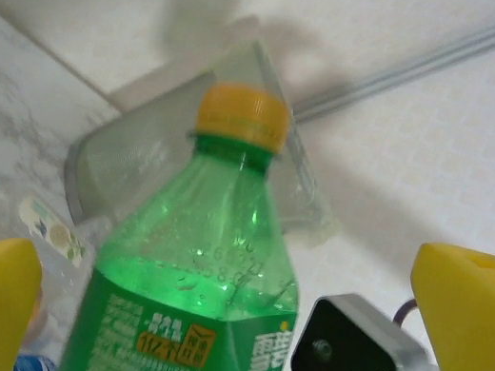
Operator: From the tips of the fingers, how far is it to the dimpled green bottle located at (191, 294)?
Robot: 1.2 centimetres
